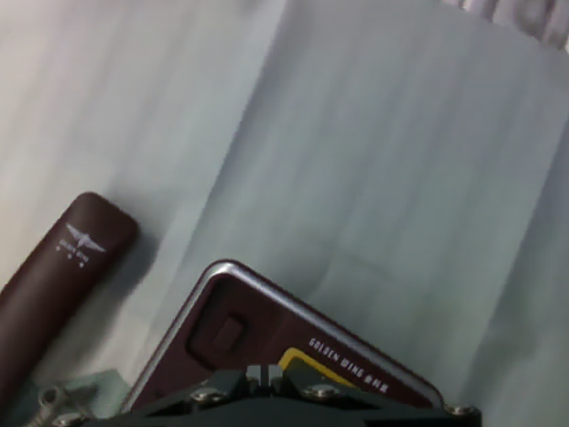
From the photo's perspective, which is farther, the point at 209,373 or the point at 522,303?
the point at 522,303

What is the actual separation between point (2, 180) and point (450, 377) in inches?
13.56

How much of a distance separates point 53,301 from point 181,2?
0.743ft

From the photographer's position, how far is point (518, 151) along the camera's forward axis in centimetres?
44.2

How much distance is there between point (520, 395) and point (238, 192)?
24.3cm

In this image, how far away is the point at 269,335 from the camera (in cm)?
37.1

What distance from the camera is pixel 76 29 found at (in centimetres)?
43.9

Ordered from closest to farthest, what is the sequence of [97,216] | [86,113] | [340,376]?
[340,376] < [97,216] < [86,113]

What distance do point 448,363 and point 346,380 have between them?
10.2 centimetres

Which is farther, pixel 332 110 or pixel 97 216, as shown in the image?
pixel 332 110

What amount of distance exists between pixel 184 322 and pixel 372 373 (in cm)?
11.7

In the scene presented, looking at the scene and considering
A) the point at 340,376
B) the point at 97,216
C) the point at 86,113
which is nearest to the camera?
the point at 340,376

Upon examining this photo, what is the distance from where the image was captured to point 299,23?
44.3 centimetres

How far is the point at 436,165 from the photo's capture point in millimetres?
440

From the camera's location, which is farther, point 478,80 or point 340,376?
point 478,80

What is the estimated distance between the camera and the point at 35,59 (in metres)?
0.437

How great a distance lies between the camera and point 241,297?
37.1 cm

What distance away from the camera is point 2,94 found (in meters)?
0.435

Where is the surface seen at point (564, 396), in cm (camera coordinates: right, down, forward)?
(19.5, 12.8, 43.5)

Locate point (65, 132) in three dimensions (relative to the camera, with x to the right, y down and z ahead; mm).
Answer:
(-156, -58, 435)

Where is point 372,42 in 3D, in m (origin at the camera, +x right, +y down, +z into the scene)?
(0.064, -0.123, 0.444)

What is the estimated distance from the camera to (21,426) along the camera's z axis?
0.419 m

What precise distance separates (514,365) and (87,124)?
345 millimetres
